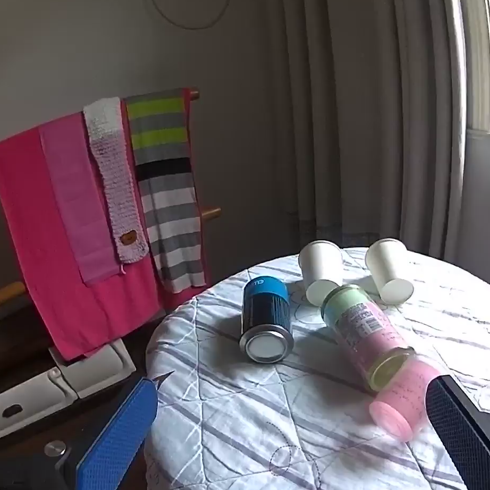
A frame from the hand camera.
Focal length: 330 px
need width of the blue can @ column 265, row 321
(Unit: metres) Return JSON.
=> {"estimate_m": 0.06}
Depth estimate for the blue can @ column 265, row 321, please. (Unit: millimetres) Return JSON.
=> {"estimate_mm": 378}
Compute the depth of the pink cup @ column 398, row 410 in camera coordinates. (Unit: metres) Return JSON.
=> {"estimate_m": 0.26}
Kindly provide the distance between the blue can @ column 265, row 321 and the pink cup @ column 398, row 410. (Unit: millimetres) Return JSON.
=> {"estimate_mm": 182}
